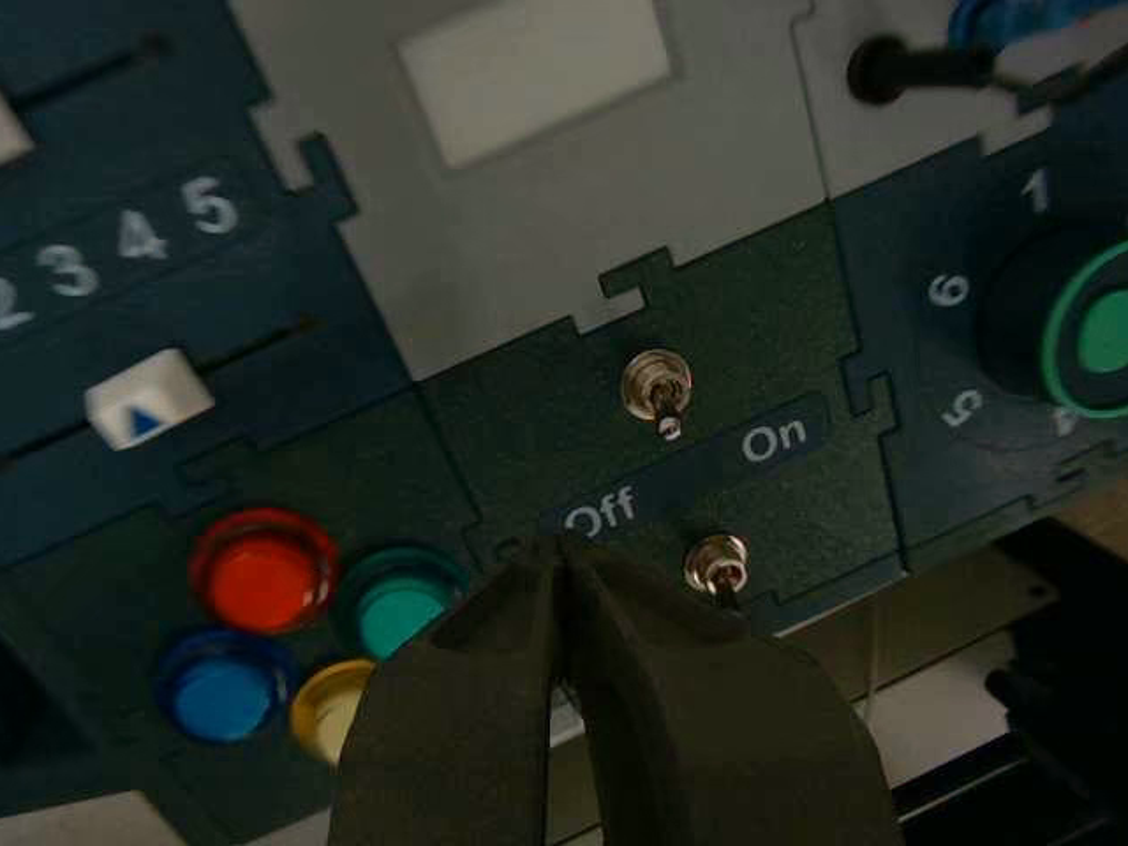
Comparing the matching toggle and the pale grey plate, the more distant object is the matching toggle.
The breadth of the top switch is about 0.015 m.
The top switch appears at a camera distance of 0.170 m.
